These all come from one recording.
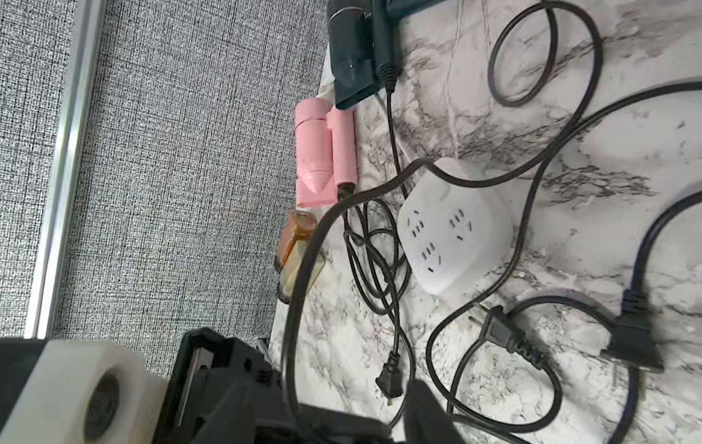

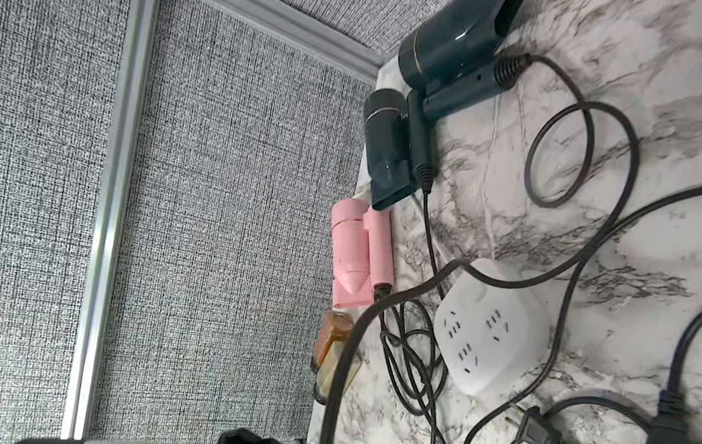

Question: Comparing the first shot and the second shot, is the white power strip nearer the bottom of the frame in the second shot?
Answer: yes

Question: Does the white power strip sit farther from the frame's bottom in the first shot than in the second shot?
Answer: yes

